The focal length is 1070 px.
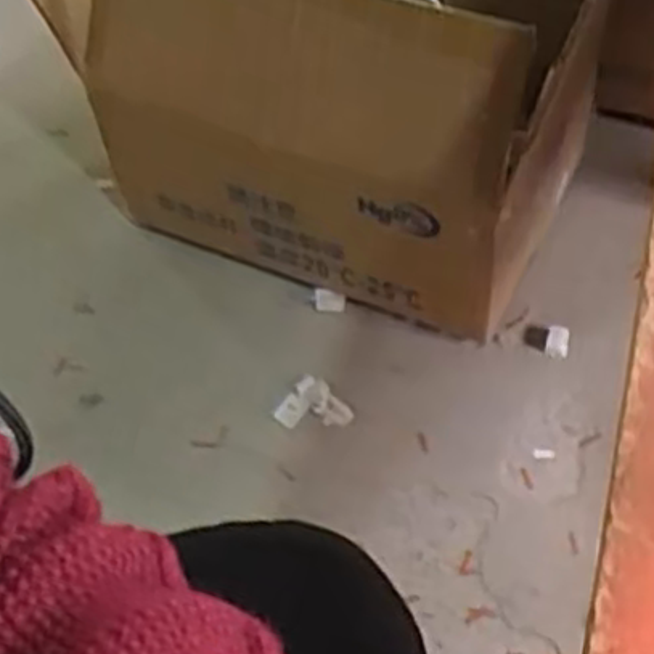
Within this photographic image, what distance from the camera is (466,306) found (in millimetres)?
930

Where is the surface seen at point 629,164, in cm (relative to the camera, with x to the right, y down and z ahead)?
(32.1, -17.3, 112.2)

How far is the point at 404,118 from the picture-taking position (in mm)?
824

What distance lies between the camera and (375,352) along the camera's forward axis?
1.00m

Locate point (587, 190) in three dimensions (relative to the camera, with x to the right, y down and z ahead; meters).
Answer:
(0.264, -0.139, 1.075)

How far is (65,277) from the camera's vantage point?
109.7cm

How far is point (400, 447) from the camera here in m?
0.93

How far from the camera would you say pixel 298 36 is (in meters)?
0.84

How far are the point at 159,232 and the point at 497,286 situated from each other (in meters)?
0.36

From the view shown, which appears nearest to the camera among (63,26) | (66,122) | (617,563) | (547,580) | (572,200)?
(617,563)

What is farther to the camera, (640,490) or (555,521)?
(555,521)

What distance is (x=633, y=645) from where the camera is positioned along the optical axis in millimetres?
257

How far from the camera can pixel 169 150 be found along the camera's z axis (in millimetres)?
977

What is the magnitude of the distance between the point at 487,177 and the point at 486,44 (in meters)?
0.10

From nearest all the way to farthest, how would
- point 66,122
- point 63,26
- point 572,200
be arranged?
point 63,26 < point 572,200 < point 66,122

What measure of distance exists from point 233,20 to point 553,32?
0.29m

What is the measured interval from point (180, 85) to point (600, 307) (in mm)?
422

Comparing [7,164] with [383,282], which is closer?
[383,282]

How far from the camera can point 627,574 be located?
26.7cm

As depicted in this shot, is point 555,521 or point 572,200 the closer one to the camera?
point 555,521

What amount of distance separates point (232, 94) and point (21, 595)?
684 mm

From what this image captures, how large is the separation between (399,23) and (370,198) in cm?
15.4

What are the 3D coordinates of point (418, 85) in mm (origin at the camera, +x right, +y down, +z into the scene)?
(69, -180, 799)
